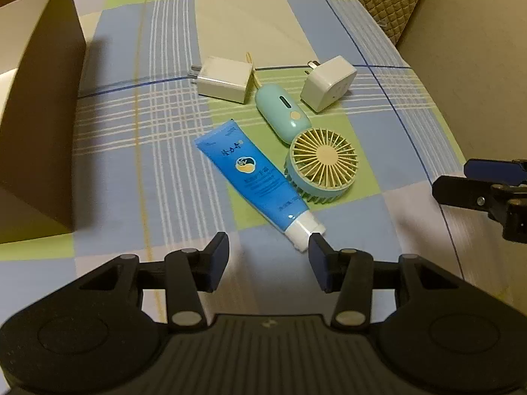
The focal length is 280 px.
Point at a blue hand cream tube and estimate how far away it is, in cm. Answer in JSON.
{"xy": [249, 171], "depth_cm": 24.3}
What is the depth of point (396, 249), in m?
0.244
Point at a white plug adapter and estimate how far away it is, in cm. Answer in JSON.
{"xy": [329, 79], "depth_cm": 26.0}
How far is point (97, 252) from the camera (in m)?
0.194
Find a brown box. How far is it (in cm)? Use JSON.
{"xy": [36, 174], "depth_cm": 14.7}
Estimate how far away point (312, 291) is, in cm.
21.5
